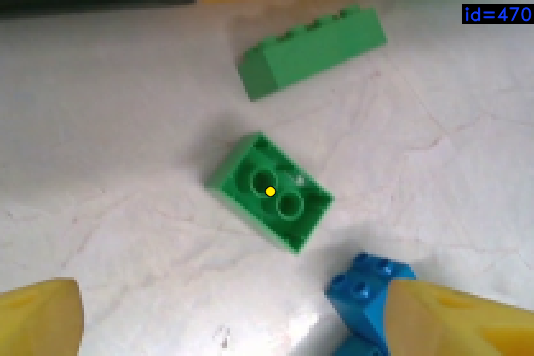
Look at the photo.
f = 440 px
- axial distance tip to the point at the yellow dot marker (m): 0.09
